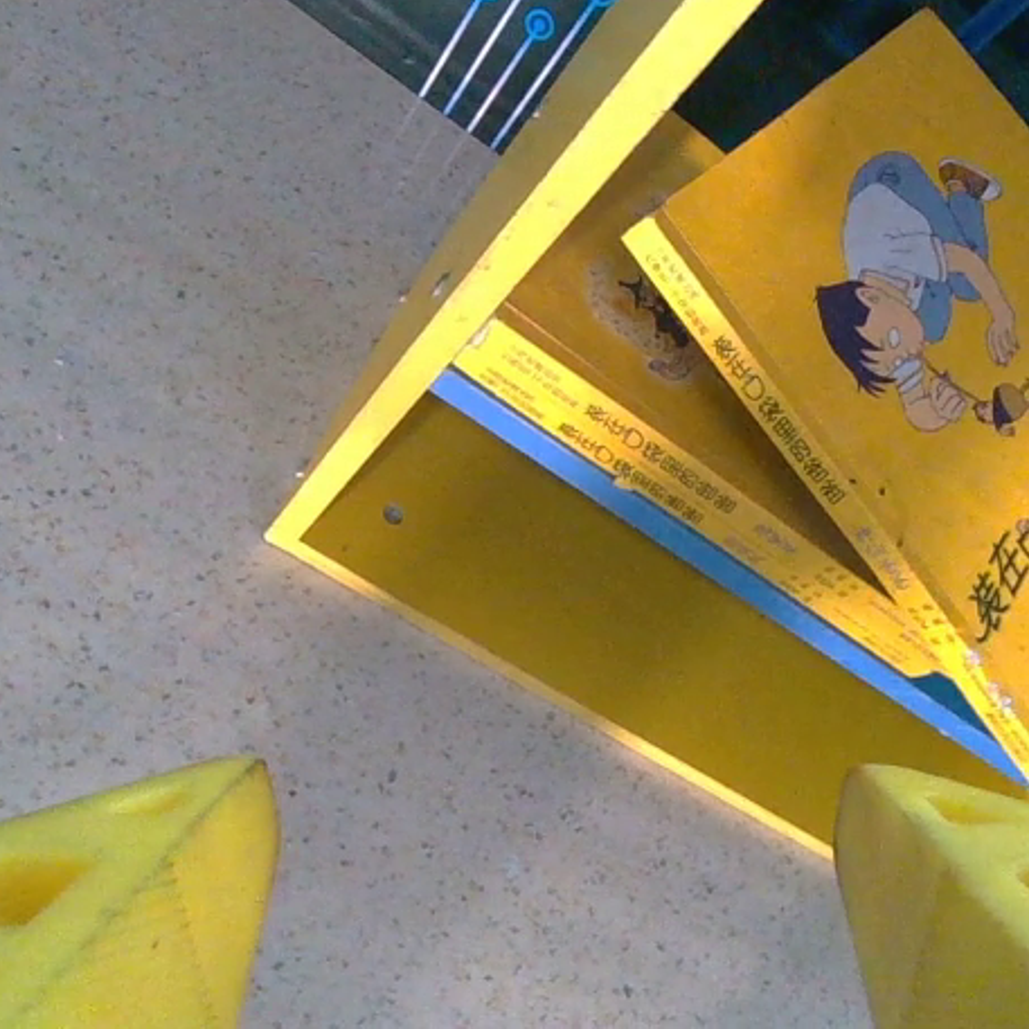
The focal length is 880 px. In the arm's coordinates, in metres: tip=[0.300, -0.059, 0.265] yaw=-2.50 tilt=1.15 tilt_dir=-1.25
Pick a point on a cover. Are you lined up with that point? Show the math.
Cover: at (949, 379)
Where the gripper would land if lowered vertically: (86, 964)
Gap right in the picture ≈ 0.159 m
Gap up in the picture ≈ 0.152 m
Picture right, in the arm's axes = (cos(yaw), sin(yaw)) = (cos(-2.50), sin(-2.50)) = (-0.801, -0.598)
Picture up, in the arm's axes = (-sin(yaw), cos(yaw)) = (0.598, -0.801)
Move = gap right × picture right + gap up × picture up = 0.159 × (-0.801, -0.598) + 0.152 × (0.598, -0.801) = (-0.036, -0.217) m
Goal = tip + move = (0.300, -0.059) + (-0.036, -0.217) = (0.264, -0.276) m
Length of the move = √((-0.036)² + (-0.217)²) = 0.220 m
Lined up (within 0.02 m)? 0.220 ≥ 0.02, so no
